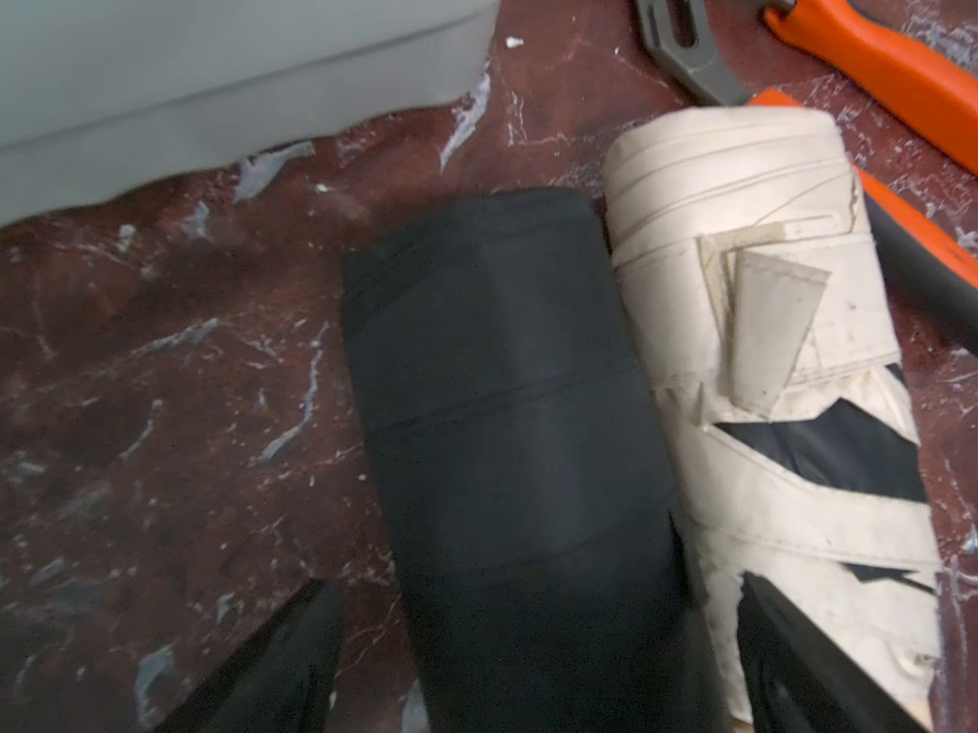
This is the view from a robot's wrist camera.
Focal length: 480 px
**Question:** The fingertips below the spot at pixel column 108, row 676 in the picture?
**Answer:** No.

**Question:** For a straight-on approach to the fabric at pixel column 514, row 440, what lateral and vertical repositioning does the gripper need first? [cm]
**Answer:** To center the fabric at pixel column 514, row 440 on the tool axis, the gripper moves 0.4 centimeters to the left and 2.9 centimeters up.

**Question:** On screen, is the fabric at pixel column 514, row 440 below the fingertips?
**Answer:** No.

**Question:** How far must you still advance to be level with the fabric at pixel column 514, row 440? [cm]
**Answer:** Looking down the gripper's axis, the fingertips are behind the fabric at pixel column 514, row 440 by 1.0 centimeters.

